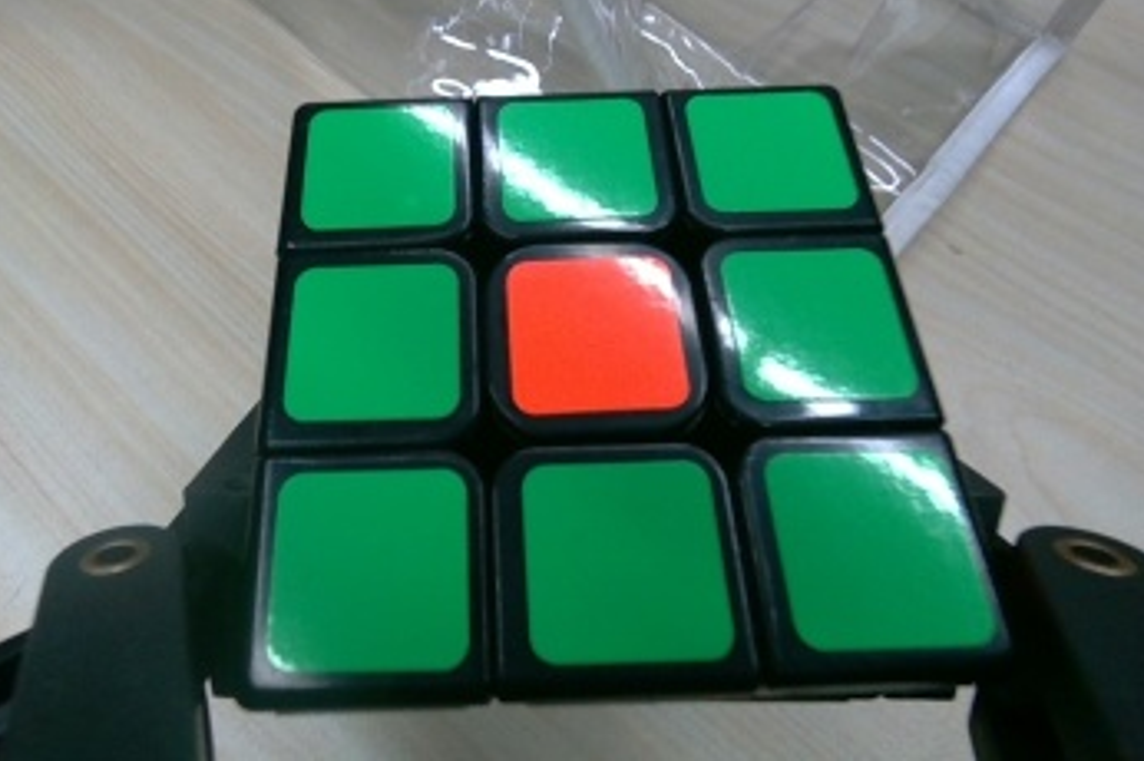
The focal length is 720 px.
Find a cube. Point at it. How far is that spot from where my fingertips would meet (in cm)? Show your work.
Where the fingertips would meet: at (551, 405), depth ≈ 11.2 cm
Cube: at (877, 600), depth ≈ 6.0 cm
Forward = object depth − fingertip depth = 6.0 − 11.2 = -5.2 cm
Right of the fingertips ≈ 2.3 cm
Down from the fingertips ≈ 1.3 cm
Total distance = √(forward² + right² + down²) = √((-5.2)² + 2.3² + 1.3²) = 5.8 cm
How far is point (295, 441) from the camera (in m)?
0.067
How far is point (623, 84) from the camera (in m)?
0.236
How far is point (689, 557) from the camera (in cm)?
6.2
